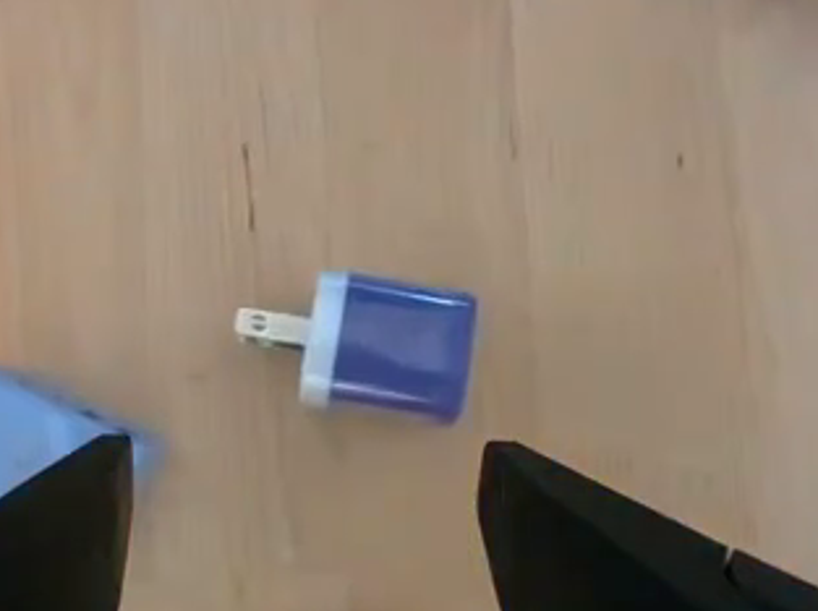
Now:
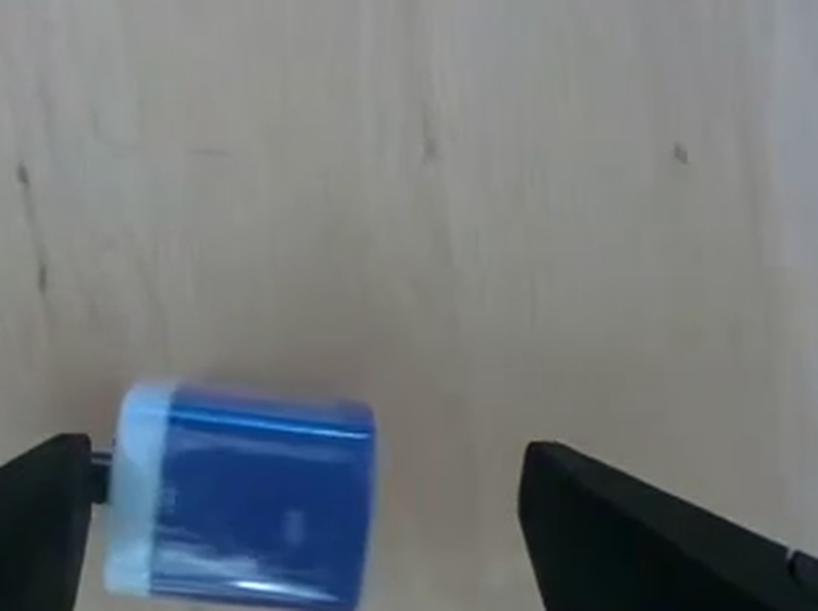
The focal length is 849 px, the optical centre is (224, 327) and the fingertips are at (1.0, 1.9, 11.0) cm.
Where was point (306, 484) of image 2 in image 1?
[432, 331]
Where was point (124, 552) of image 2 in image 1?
[314, 372]
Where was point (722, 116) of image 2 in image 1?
[708, 138]
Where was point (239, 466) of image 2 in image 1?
[390, 318]
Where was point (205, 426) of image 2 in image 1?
[370, 294]
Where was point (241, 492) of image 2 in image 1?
[390, 334]
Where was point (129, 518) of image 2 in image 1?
[319, 346]
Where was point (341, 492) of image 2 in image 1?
[454, 336]
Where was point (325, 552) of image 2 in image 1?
[441, 374]
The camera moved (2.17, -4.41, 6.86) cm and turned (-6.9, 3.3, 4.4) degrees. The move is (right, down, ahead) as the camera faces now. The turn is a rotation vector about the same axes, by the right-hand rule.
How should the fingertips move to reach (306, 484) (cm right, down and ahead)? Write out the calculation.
In image 1: (432, 331)
Lens distortion: small
With the camera's turn undone = (432, 331) rotated by (6.9, -3.3, -4.4) degrees = (378, 215)
Parallax in y = 215 − 484 = -269 px
Pixels from centre = 215 − 327 = -112 px
Depth = (focal length × move down − pixels from centre × move ahead) ÷ parallax = (849 × (-4.41) − (-112) × 6.86) ÷ (-269) = (-3744.09 − (-768.32)) ÷ (-269) = -2975.77 ÷ (-269) = 11.1 cm
Right of the camera = (x − centre x) × depth ÷ focal length = (306 − 224) × 11.1 ÷ 849 = 1.1 cm
Down from the camera = (y − centre y) × depth ÷ focal length = (484 − 327) × 11.1 ÷ 849 = 2.1 cm
Offset = (right, down, depth) − fingertips = (1.1, 2.1, 11.1) − (1.0, 1.9, 11.0) = (0.1, 0.2, 0.1) cm
If I closed now, would that point be between the fingertips? yes
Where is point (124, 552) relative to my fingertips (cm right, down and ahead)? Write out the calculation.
In image 1: (314, 372)
Lens distortion: small
With the camera's turn undone = (314, 372) rotated by (6.9, -3.3, -4.4) degrees = (264, 265)
Parallax in y = 265 − 552 = -287 px
Pixels from centre = 265 − 327 = -62 px
Depth = (focal length × move down − pixels from centre × move ahead) ÷ parallax = (849 × (-4.41) − (-62) × 6.86) ÷ (-287) = (-3744.09 − (-425.32)) ÷ (-287) = -3318.77 ÷ (-287) = 11.6 cm
Right of the camera = (x − centre x) × depth ÷ focal length = (124 − 224) × 11.6 ÷ 849 = -1.4 cm
Down from the camera = (y − centre y) × depth ÷ focal length = (552 − 327) × 11.6 ÷ 849 = 3.1 cm
Offset = (right, down, depth) − fingertips = (-1.4, 3.1, 11.6) − (1.0, 1.9, 11.0) = (-2.4, 1.2, 0.6) cm
If I closed now, would that point be between the fingertips? maybe
